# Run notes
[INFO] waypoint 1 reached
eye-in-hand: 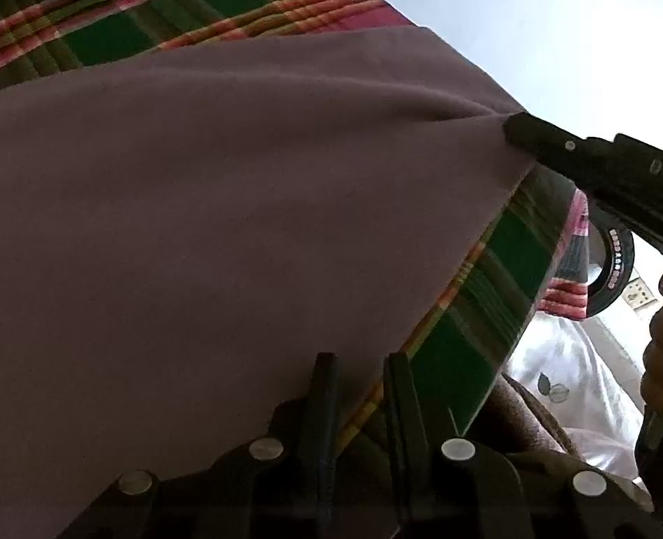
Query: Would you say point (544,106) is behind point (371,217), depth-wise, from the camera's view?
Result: yes
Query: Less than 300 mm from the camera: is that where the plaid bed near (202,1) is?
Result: yes
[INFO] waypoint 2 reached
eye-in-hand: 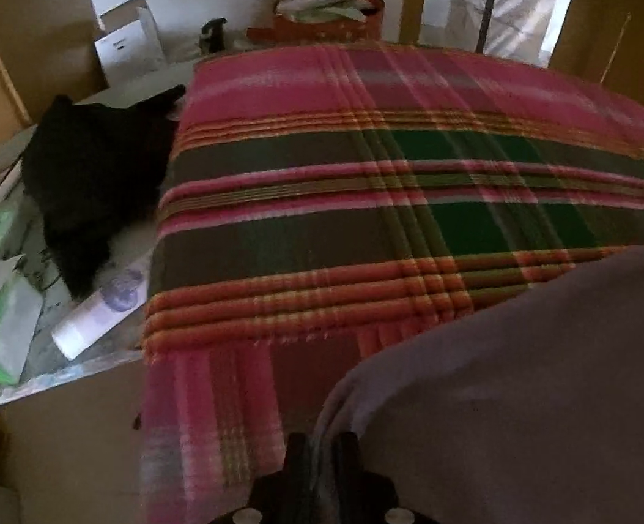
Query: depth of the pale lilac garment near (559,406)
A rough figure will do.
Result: roughly 119 mm
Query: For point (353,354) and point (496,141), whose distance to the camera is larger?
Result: point (496,141)
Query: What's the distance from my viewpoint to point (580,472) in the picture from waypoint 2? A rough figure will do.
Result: roughly 101 mm
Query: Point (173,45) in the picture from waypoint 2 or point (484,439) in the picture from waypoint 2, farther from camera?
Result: point (173,45) in the picture from waypoint 2
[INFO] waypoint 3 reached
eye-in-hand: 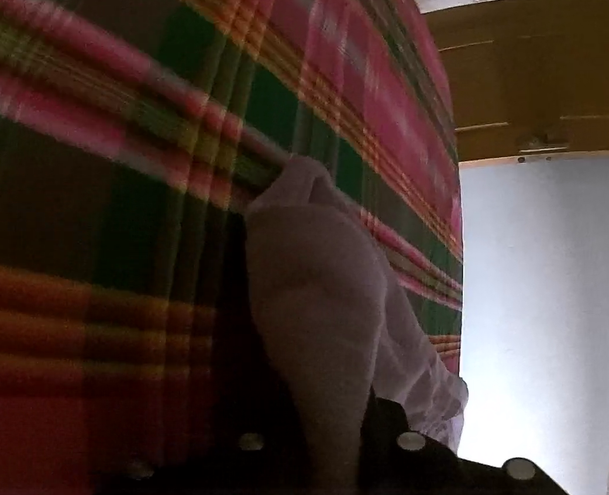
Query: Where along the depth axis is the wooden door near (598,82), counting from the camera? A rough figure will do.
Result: roughly 893 mm
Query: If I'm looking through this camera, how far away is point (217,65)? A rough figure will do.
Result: roughly 132 mm
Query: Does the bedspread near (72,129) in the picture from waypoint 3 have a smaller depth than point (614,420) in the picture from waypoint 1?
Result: yes
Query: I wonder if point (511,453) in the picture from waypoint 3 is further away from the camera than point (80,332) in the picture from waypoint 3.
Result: yes
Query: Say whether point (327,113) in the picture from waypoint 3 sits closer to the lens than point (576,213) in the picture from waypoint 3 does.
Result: yes
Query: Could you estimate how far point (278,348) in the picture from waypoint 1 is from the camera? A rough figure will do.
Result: roughly 126 mm
